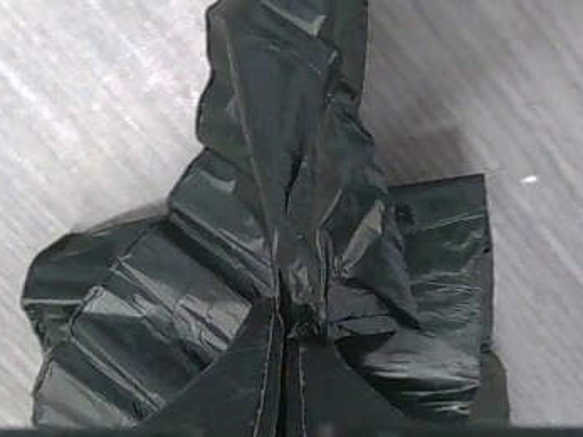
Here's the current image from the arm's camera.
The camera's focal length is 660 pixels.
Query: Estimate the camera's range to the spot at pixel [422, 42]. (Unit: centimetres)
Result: Looks like 16.6 centimetres.
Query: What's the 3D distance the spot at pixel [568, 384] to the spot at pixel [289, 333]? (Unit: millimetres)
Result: The distance is about 117 millimetres.
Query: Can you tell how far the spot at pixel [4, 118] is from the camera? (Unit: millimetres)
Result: Roughly 177 millimetres.
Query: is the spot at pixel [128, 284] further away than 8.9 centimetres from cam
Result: Yes
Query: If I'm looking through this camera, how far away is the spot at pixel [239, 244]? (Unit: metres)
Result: The camera is 0.159 metres from the spot at pixel [239, 244].
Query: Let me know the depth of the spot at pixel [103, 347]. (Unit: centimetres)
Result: 16.4 centimetres.
